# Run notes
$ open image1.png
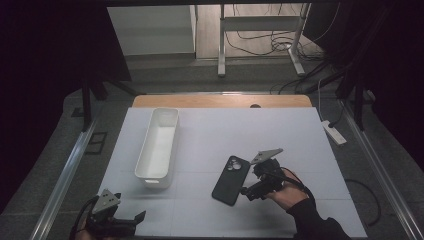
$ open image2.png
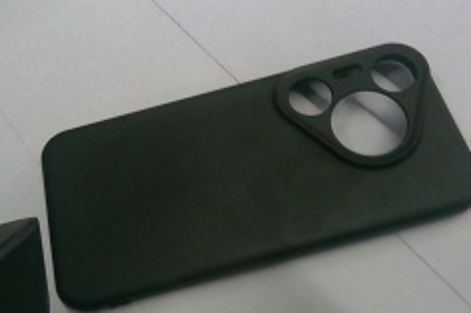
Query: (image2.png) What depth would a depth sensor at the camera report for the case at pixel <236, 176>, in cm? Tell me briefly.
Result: Estimated at 16.8 cm.
